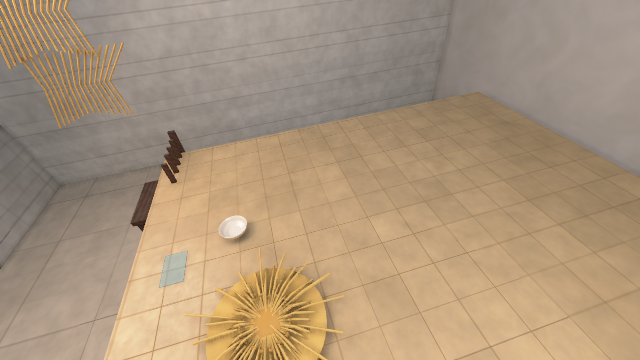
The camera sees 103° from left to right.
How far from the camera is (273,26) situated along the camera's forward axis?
3.01 meters

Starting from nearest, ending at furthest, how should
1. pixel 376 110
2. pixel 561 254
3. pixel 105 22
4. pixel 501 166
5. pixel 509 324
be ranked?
pixel 509 324 → pixel 561 254 → pixel 501 166 → pixel 105 22 → pixel 376 110

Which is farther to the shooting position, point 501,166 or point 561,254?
point 501,166

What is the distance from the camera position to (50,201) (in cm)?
328.2

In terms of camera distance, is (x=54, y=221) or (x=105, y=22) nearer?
(x=105, y=22)

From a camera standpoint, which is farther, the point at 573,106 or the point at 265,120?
the point at 265,120

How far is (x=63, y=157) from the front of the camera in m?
3.30

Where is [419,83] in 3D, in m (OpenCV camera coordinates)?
(1.548, -1.501, 4.014)

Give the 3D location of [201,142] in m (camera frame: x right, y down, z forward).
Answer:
(-1.686, -0.533, 3.671)

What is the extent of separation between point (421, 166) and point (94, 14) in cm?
344.0

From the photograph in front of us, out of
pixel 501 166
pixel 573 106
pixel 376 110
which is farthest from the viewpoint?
pixel 376 110

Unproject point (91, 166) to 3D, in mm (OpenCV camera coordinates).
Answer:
(-3072, -182, 3470)

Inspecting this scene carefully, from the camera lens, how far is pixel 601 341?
1159 mm

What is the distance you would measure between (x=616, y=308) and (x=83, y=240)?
13.935 ft

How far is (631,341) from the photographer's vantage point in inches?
45.32

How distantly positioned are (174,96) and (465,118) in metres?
3.37

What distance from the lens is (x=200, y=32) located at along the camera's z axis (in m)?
2.86

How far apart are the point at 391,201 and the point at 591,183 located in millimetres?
1446

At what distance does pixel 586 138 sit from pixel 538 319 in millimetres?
1998

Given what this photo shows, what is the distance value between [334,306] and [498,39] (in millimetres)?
3330

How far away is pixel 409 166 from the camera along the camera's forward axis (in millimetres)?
2156

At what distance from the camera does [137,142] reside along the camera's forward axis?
3432 mm

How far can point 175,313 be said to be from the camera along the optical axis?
4.579 feet
